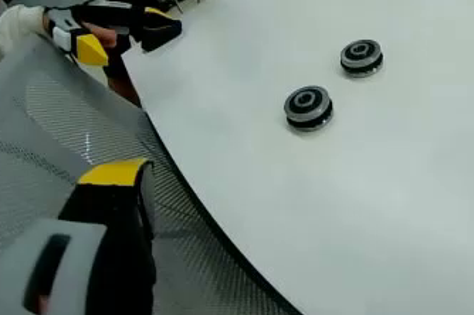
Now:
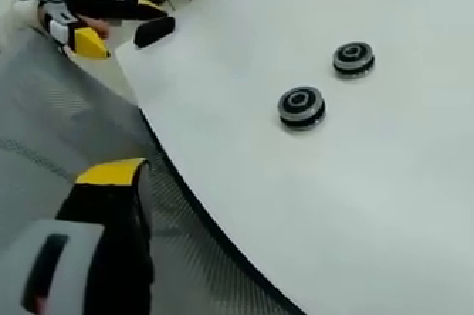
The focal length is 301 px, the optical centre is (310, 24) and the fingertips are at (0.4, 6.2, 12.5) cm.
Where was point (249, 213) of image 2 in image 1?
[253, 218]
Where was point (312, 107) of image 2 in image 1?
[320, 107]
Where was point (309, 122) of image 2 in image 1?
[316, 122]
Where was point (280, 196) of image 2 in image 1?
[285, 200]
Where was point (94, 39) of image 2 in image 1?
[96, 46]
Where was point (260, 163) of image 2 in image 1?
[265, 166]
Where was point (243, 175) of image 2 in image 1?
[248, 178]
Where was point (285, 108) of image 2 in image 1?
[292, 109]
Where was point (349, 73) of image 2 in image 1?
[357, 71]
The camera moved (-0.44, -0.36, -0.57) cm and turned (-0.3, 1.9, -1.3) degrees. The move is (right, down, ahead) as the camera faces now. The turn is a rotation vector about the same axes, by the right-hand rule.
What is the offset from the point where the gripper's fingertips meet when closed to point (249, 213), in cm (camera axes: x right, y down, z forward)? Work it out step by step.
In image 1: (253, 218)
Lens distortion: too large to triangulate
Depth ≈ 19.2 cm
Right of the camera ≈ -4.7 cm
Down from the camera ≈ 14.3 cm
From the fingertips = (right, down, depth) - fingertips = (-4.7, 14.3, 19.2) - (0.4, 6.2, 12.5) = (-5.1, 8.1, 6.7) cm
If I closed now, would that point be between the fingertips? no
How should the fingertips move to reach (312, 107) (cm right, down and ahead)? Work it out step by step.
In image 1: (320, 107)
Lens distortion: small
With the camera's turn undone = (320, 107) rotated by (0.3, -1.9, 1.3) degrees = (308, 105)
Shift in x = 308 - 312 = -4 px, too small to triangulate
Depth ≈ 25.6 cm
Right of the camera = (x - centre x) · depth / focal length = (312 - 310) · 25.6 / 301 = 0.2 cm
Down from the camera = (y - centre y) · depth / focal length = (107 - 24) · 25.6 / 301 = 7.1 cm
From the fingertips = (right, down, depth) - fingertips = (0.2, 7.1, 25.6) - (0.4, 6.2, 12.5) = (-0.2, 0.9, 13.1) cm
If I closed now, would that point be between the fingertips? no
